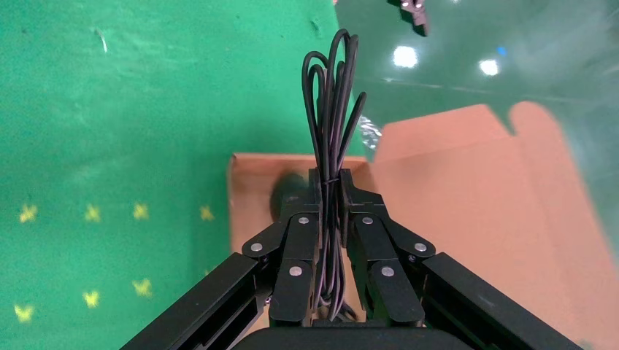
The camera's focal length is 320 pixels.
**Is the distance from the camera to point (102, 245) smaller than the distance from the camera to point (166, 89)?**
yes

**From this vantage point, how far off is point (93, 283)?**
As far as I can tell, point (93, 283) is 11.7 in from the camera.

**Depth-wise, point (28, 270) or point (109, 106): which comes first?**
Looking at point (28, 270) and point (109, 106), the camera sits closer to point (28, 270).

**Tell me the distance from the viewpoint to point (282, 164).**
Relative to the camera, point (282, 164) sits at a depth of 15.4 in.

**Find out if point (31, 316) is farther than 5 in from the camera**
yes

